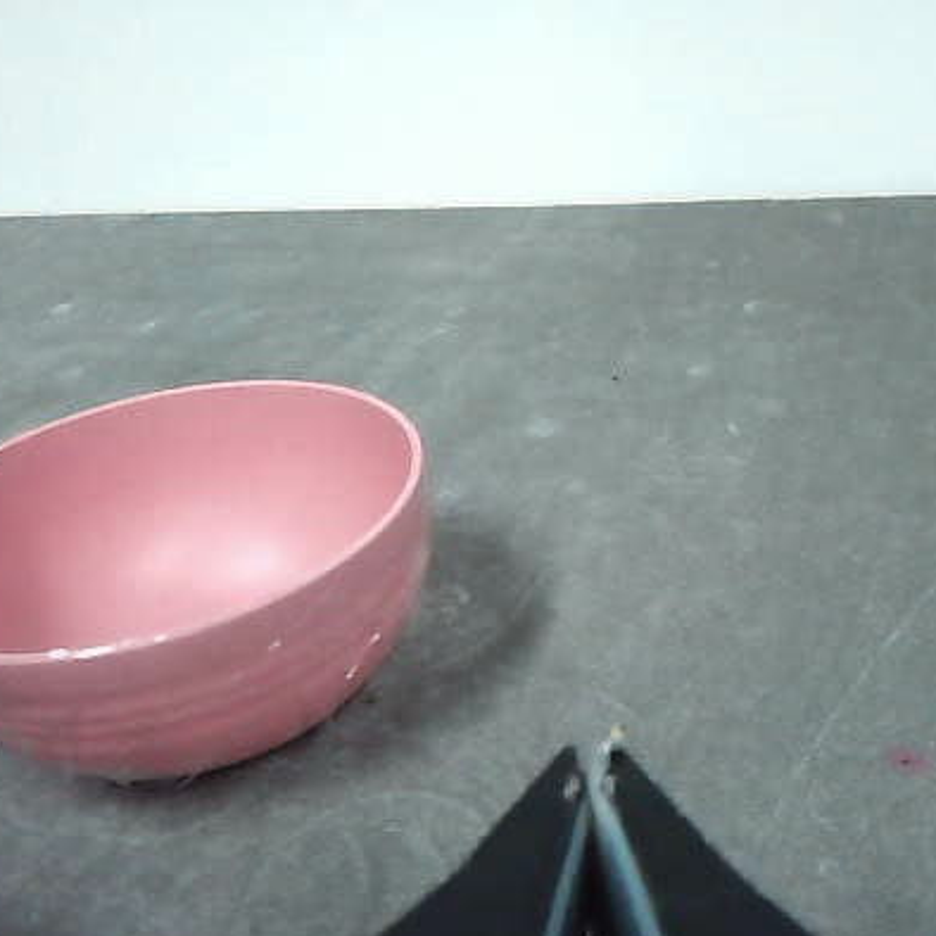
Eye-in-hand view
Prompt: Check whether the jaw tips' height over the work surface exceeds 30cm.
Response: nope

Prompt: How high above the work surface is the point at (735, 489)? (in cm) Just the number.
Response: 0.0

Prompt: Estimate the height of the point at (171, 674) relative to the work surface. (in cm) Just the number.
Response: 6.3

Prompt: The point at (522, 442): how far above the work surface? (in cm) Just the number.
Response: 0.0

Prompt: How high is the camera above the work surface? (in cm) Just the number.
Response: 21.5

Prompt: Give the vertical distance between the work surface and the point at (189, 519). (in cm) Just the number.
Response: 3.3

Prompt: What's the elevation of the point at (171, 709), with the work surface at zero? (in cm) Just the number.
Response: 5.2

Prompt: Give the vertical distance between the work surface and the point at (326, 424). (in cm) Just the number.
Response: 6.3

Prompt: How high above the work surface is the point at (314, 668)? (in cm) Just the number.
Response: 4.5

